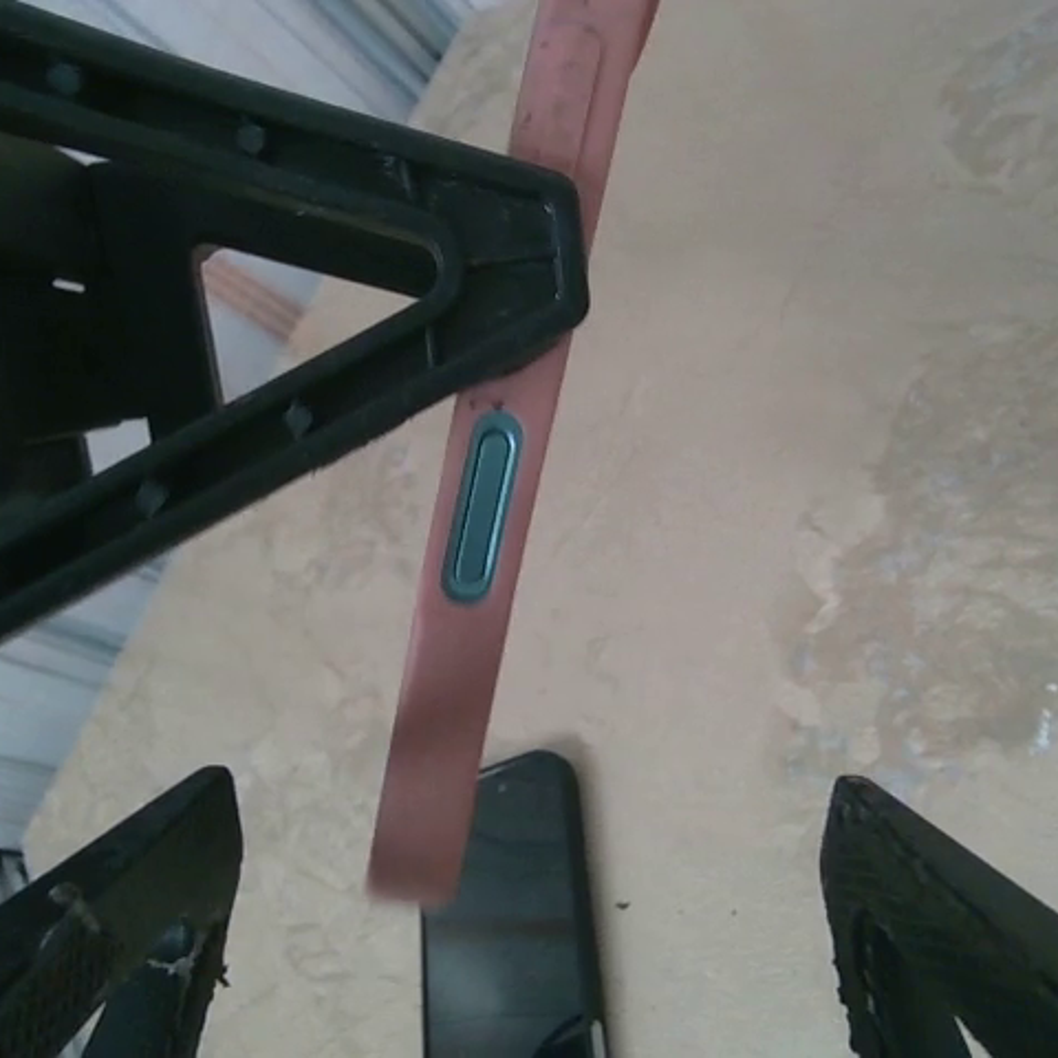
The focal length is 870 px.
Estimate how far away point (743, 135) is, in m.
0.396
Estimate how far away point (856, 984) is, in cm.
8.4
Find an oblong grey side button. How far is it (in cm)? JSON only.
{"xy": [494, 450], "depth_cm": 9.2}
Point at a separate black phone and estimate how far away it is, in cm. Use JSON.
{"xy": [514, 990], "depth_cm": 28.5}
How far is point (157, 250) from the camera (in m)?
0.123
